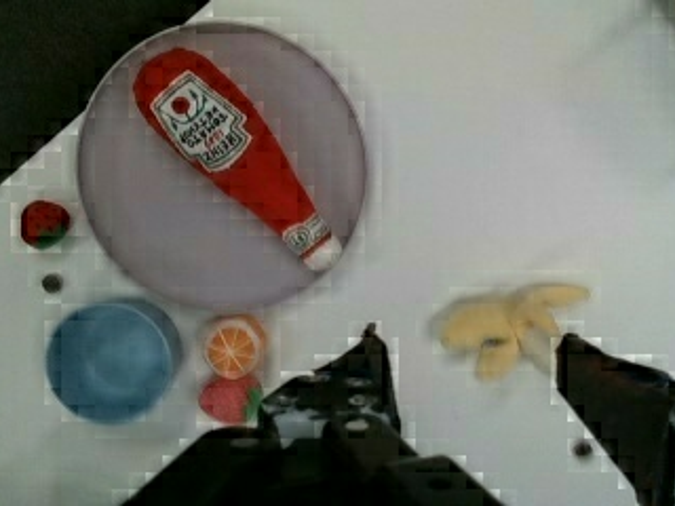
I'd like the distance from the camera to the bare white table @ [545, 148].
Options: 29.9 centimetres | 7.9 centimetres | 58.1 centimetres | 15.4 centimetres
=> 58.1 centimetres
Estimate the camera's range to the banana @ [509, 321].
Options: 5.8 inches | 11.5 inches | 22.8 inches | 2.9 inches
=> 22.8 inches
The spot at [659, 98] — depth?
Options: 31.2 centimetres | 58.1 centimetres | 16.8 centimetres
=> 58.1 centimetres
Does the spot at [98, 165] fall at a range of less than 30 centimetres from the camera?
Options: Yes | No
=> No
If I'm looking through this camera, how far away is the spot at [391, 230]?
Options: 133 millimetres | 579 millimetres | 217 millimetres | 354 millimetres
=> 579 millimetres
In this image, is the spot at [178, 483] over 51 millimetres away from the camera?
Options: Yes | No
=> Yes
